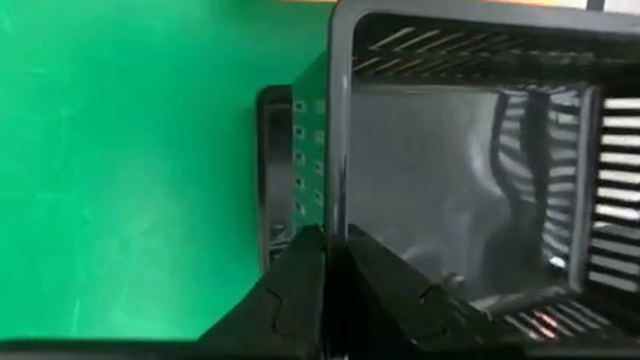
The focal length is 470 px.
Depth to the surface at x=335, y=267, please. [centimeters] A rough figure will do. 9 centimeters.
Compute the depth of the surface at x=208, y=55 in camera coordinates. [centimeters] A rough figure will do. 23 centimeters.
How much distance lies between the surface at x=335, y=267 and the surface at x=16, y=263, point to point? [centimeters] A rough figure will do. 20 centimeters.
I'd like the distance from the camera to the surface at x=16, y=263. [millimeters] 216 millimeters.
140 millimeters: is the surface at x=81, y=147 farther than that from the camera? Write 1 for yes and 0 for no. 1
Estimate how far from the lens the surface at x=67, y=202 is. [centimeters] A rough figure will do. 22 centimeters.
